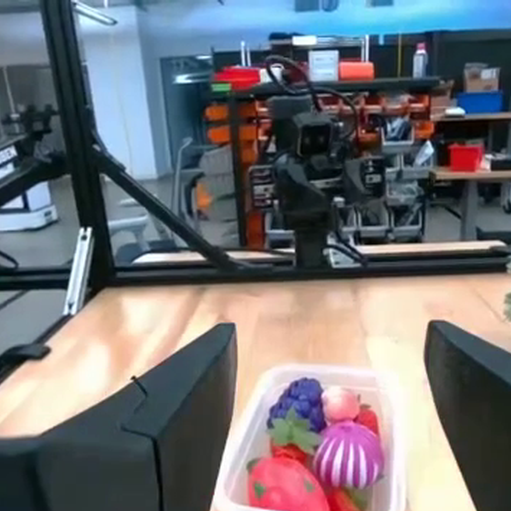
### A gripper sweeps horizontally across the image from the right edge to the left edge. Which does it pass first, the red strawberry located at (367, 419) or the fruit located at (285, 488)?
the red strawberry

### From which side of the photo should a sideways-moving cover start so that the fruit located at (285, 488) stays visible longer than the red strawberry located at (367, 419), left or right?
right

